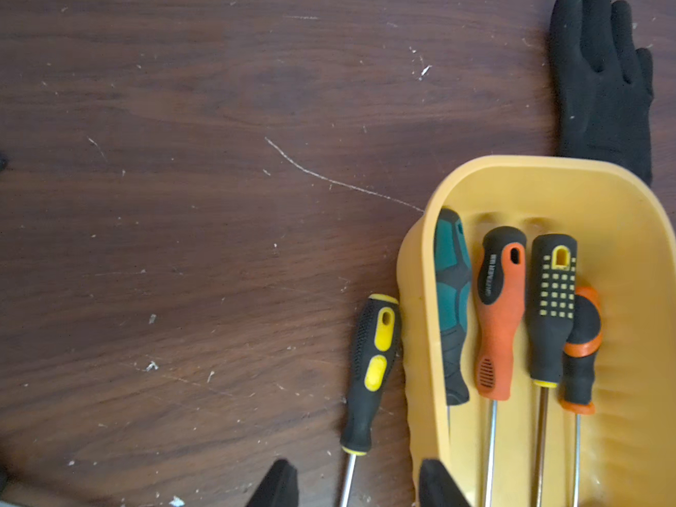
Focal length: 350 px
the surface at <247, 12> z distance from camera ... 0.233 metres
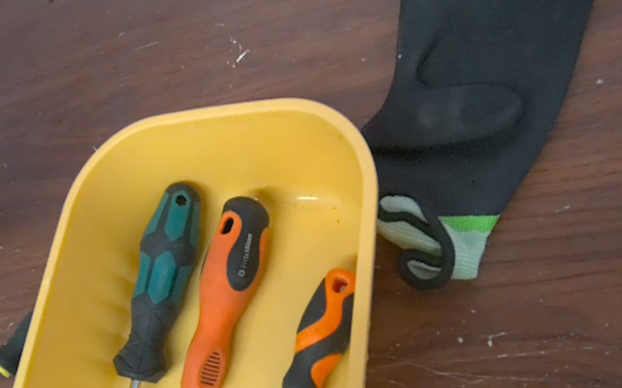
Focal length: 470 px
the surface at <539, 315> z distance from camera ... 0.221 metres
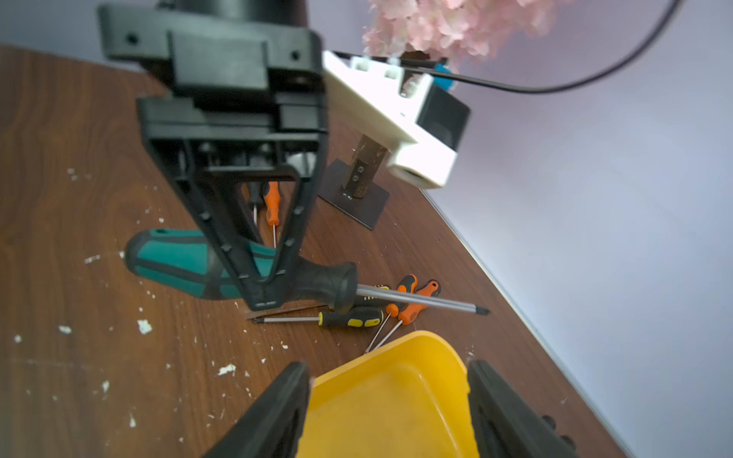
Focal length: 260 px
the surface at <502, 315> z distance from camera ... 0.530 metres
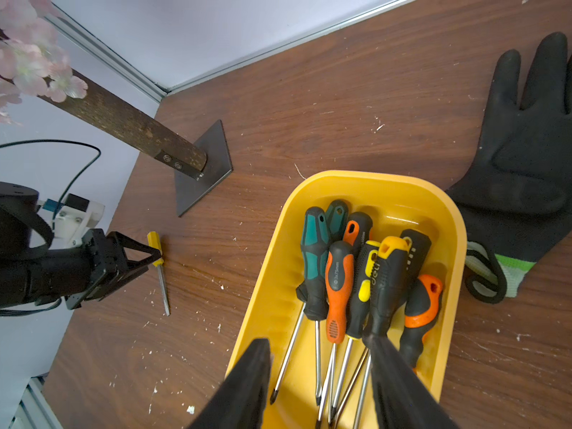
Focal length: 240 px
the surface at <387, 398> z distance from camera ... 0.071 metres
